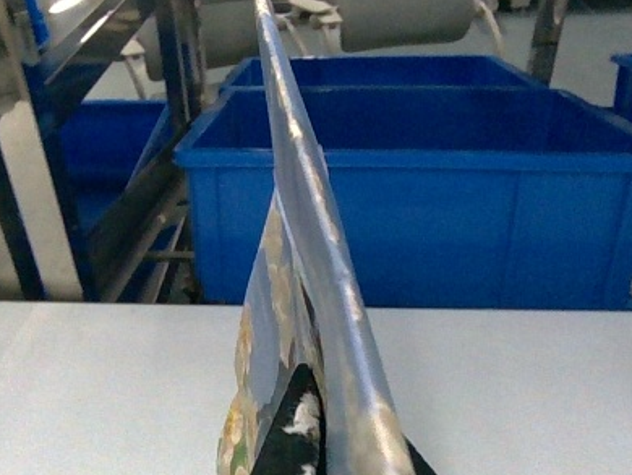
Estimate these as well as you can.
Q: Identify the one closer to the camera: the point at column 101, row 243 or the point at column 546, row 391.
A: The point at column 546, row 391
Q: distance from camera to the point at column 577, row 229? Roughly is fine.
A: 66 cm
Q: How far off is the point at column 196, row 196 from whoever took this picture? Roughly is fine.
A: 66 cm
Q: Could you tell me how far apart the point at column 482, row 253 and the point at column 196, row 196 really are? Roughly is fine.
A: 29 cm
